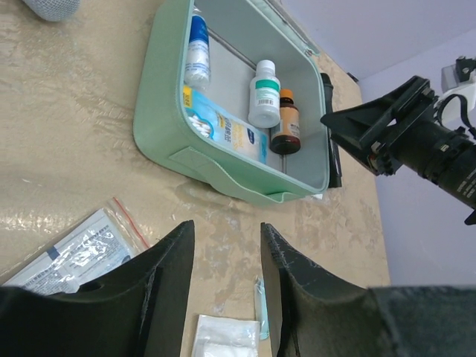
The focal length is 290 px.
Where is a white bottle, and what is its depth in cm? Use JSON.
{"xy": [263, 115], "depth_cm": 40.4}
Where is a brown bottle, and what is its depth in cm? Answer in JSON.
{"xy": [285, 134], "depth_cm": 42.2}
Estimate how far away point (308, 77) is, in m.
0.464
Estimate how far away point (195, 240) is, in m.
0.322
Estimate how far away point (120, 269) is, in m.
0.086
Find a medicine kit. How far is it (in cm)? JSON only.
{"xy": [250, 33], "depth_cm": 40.3}
